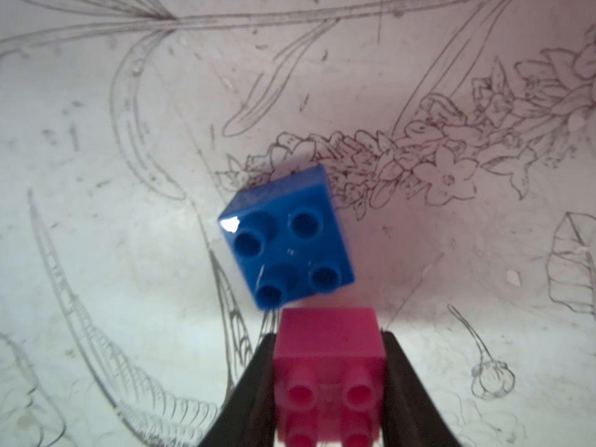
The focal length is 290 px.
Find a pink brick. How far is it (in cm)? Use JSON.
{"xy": [328, 354], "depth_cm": 7.6}
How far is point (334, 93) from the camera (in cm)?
8.8
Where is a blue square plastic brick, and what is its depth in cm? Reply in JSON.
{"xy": [277, 221], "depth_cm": 7.8}
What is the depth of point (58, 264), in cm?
10.4
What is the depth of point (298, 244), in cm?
8.0
